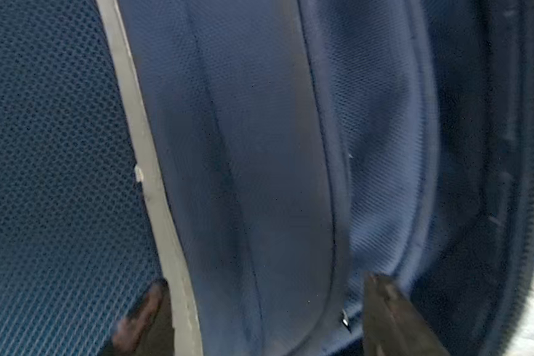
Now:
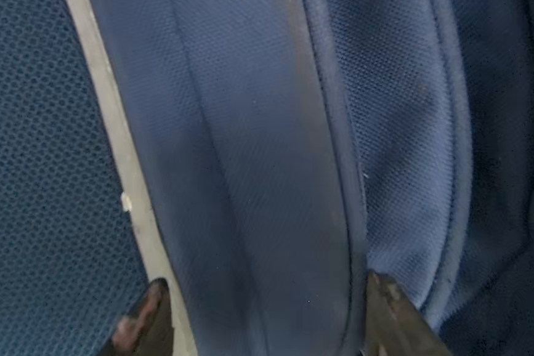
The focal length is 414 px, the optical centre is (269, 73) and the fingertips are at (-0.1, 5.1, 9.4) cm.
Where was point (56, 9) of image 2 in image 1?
[86, 3]
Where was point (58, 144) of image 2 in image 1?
[82, 121]
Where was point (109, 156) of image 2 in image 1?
[126, 132]
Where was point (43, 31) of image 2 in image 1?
[73, 21]
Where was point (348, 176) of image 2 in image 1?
[334, 157]
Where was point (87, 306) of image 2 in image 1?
[101, 267]
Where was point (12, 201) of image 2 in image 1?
[39, 172]
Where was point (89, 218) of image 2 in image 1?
[105, 188]
